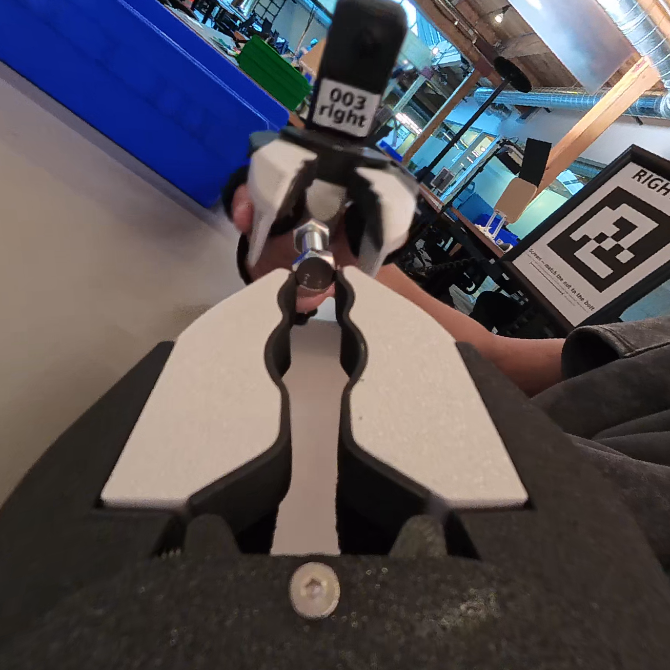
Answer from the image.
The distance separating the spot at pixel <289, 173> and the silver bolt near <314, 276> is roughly 6 centimetres.
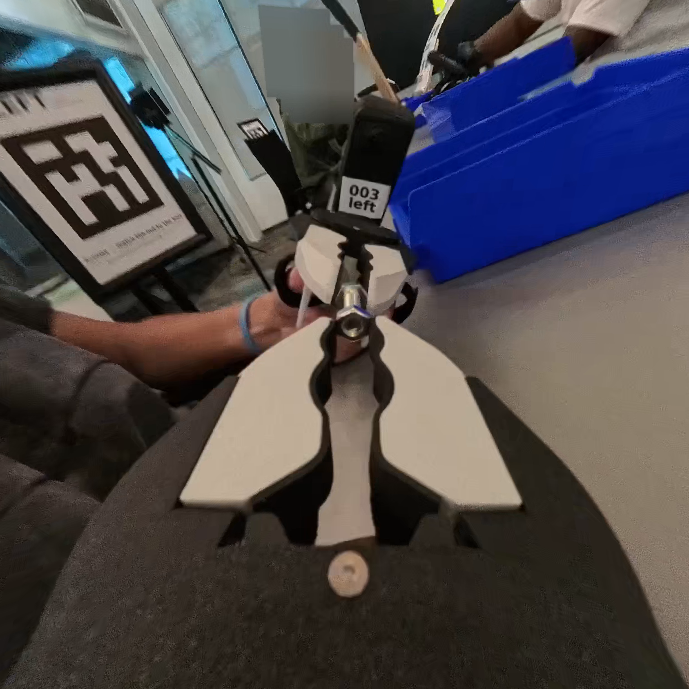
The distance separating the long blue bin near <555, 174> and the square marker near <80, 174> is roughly 65 centimetres.
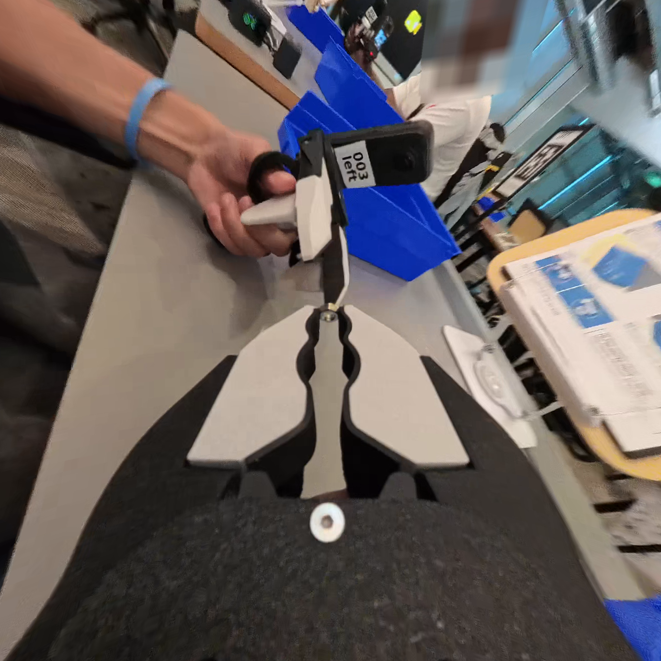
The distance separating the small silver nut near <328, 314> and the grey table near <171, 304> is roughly 14 centimetres.
